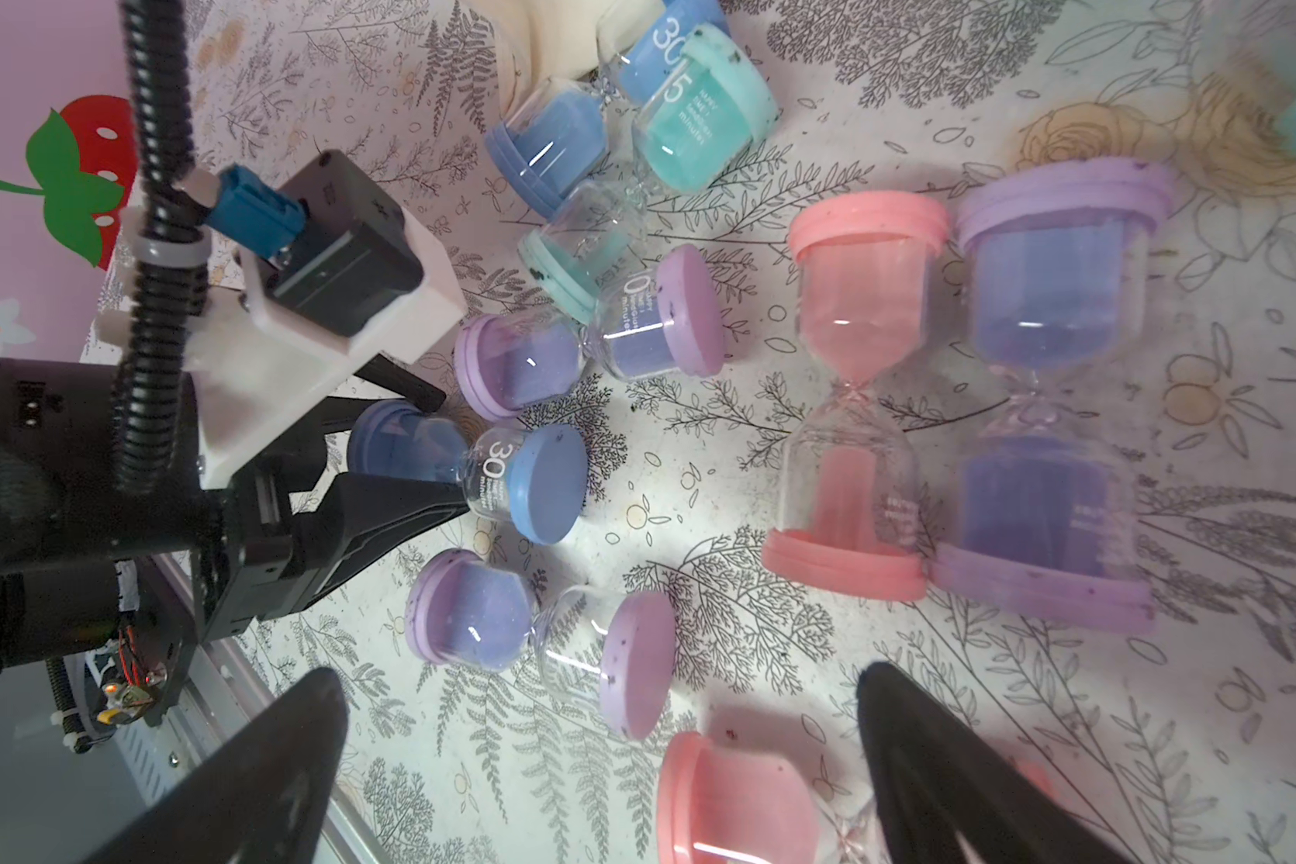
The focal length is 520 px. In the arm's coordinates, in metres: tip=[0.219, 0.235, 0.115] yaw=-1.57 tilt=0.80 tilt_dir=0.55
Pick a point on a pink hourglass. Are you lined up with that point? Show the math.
Pink hourglass: at (740, 810)
Where the gripper would land if lowered vertically: (742, 609)
Offset right in the picture: about 0.004 m
Offset up in the picture: about -0.048 m
Picture right, in the arm's axes = (cos(yaw), sin(yaw)) = (cos(-1.57), sin(-1.57)) = (0.001, -1.000)
Picture up, in the arm's axes = (-sin(yaw), cos(yaw)) = (1.000, 0.001)
Move = offset right * picture right + offset up * picture up = 0.004 * (0.001, -1.000) + (-0.048) * (1.000, 0.001) = (-0.048, -0.004) m
Goal = tip + move = (0.219, 0.235) + (-0.048, -0.004) = (0.171, 0.231) m
Distance to move = sqrt((-0.048)^2 + (-0.004)^2) = 0.048 m
Lined up (within 0.02 m)? 0.048 >= 0.02, so no
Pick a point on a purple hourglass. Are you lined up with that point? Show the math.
Purple hourglass: at (548, 640)
Where the gripper would land if lowered vertically: (742, 609)
Offset right in the picture: about -0.058 m
Offset up in the picture: about -0.010 m
Picture right, in the arm's axes = (cos(yaw), sin(yaw)) = (cos(-1.57), sin(-1.57)) = (0.001, -1.000)
Picture up, in the arm's axes = (-sin(yaw), cos(yaw)) = (1.000, 0.001)
Move = offset right * picture right + offset up * picture up = -0.058 * (0.001, -1.000) + (-0.010) * (1.000, 0.001) = (-0.010, 0.058) m
Goal = tip + move = (0.219, 0.235) + (-0.010, 0.058) = (0.209, 0.293) m
Distance to move = sqrt((-0.010)^2 + 0.058^2) = 0.059 m
Lined up (within 0.02 m)? 0.059 >= 0.02, so no
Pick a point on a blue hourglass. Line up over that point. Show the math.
Blue hourglass: at (498, 474)
Where the gripper would land if lowered vertically: (742, 609)
Offset right in the picture: about -0.084 m
Offset up in the picture: about 0.045 m
Picture right, in the arm's axes = (cos(yaw), sin(yaw)) = (cos(-1.57), sin(-1.57)) = (0.001, -1.000)
Picture up, in the arm's axes = (-sin(yaw), cos(yaw)) = (1.000, 0.001)
Move = offset right * picture right + offset up * picture up = -0.084 * (0.001, -1.000) + 0.045 * (1.000, 0.001) = (0.045, 0.084) m
Goal = tip + move = (0.219, 0.235) + (0.045, 0.084) = (0.264, 0.319) m
Distance to move = sqrt(0.045^2 + 0.084^2) = 0.095 m
Lined up to begin with (within 0.02 m)? 0.095 >= 0.02, so no
